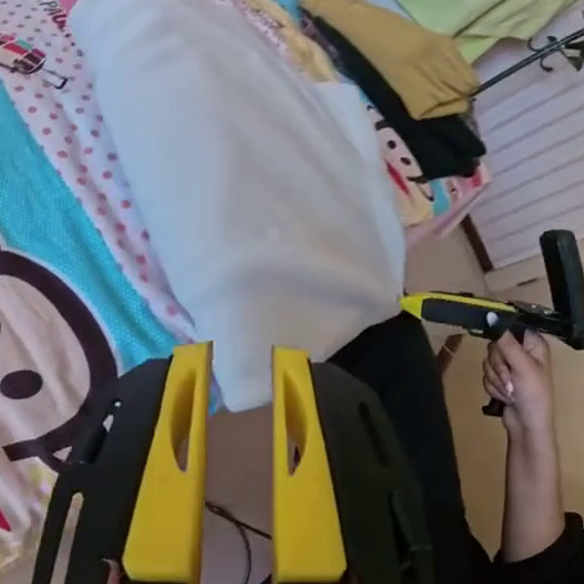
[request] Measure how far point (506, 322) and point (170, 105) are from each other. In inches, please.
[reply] 13.1
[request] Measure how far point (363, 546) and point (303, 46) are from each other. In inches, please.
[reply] 24.4
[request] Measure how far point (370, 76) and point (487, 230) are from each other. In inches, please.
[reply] 78.2
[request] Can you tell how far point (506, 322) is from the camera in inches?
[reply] 11.9
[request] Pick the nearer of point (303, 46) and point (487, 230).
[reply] point (303, 46)
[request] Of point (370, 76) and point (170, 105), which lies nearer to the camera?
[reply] point (170, 105)
